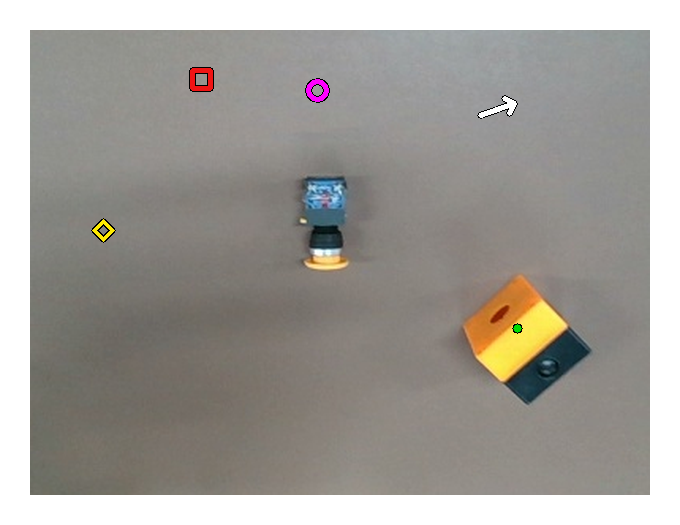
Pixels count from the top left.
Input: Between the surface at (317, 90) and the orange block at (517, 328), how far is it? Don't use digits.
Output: Two hundred fifty-six millimetres.
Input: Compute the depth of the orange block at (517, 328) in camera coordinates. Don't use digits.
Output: Four hundred eighty-nine millimetres.
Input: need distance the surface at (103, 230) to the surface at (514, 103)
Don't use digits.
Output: Three hundred seventy-six millimetres.
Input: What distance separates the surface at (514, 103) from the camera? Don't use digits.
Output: Five hundred sixteen millimetres.
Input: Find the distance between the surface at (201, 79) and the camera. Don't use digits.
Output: Five hundred twenty millimetres.
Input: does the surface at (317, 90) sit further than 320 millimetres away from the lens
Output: Yes.
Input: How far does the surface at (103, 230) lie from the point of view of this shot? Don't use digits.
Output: Five hundred fifty-eight millimetres.
